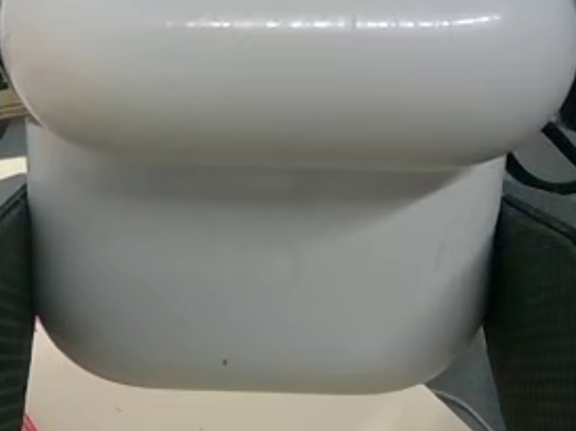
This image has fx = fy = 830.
How far away does the spot at column 13, row 28 sit from the point where this was shot?
(A) 7.3 cm
(B) 15.1 cm
-> A
How far away does the white case near column 274, row 171 sit from the point where this was shot?
(A) 8.1 cm
(B) 13.1 cm
(C) 21.1 cm
(D) 33.9 cm
-> A
How far away does the spot at column 253, row 186 sit from the point where this was shot?
(A) 42.3 cm
(B) 14.1 cm
(C) 8.2 cm
(D) 24.4 cm
-> C
How far away does the spot at column 49, row 104 sit from the point where this was shot?
(A) 1.2 cm
(B) 7.3 cm
(C) 4.0 cm
(D) 2.2 cm
-> B
How far away does the spot at column 501, row 329 sit from the point where this was shot?
(A) 9.2 cm
(B) 5.0 cm
-> A
